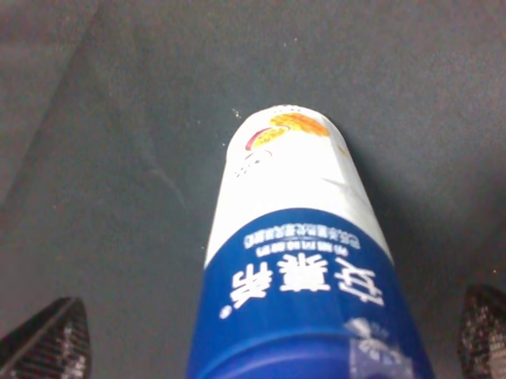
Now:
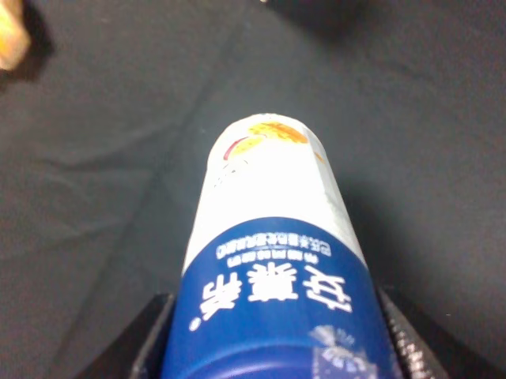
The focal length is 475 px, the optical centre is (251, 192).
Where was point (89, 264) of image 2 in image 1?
out of view
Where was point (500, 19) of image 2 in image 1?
out of view
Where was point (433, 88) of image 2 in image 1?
out of view
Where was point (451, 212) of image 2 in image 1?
out of view
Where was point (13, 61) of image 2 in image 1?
out of view
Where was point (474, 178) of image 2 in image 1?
out of view
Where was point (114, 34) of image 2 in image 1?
out of view
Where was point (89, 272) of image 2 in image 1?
out of view
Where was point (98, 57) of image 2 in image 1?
out of view
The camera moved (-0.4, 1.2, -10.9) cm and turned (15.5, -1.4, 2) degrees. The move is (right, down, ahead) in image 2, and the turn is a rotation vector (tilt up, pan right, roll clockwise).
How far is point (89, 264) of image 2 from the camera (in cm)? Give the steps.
In image 1: out of view, so can't triangulate
Depth by eye ≈ 32.2 cm
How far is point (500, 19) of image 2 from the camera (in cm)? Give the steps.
In image 1: out of view, so can't triangulate
Depth by eye ≈ 28.9 cm
